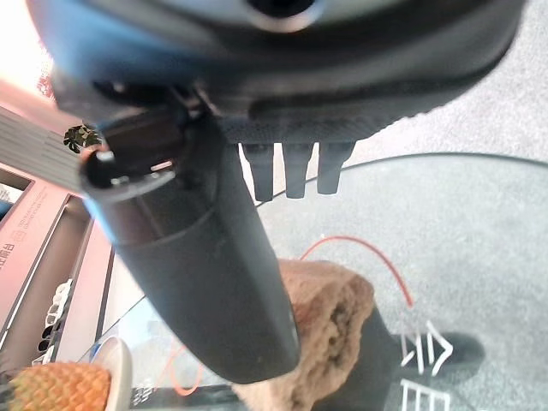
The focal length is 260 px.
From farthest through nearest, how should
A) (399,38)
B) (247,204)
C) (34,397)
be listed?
(34,397)
(247,204)
(399,38)

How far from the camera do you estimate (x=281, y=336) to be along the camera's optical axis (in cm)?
7.8

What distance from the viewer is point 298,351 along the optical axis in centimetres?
9.0

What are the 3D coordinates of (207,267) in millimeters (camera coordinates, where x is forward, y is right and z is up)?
(58, -15, -12)

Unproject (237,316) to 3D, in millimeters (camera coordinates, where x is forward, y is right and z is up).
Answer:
(67, -9, -26)

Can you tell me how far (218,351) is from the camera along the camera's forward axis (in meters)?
0.070

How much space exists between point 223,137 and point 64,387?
450 millimetres

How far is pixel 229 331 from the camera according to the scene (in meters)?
0.068

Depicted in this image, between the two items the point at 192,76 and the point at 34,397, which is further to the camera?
the point at 34,397

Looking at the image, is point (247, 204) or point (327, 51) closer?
point (327, 51)

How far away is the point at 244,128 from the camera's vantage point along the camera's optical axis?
0.064m

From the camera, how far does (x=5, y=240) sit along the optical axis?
1.499m

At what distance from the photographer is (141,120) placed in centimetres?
5.2

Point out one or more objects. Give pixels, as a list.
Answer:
- cloth (329,325)

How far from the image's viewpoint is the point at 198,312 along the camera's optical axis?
0.206 ft

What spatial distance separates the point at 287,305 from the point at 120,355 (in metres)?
0.401
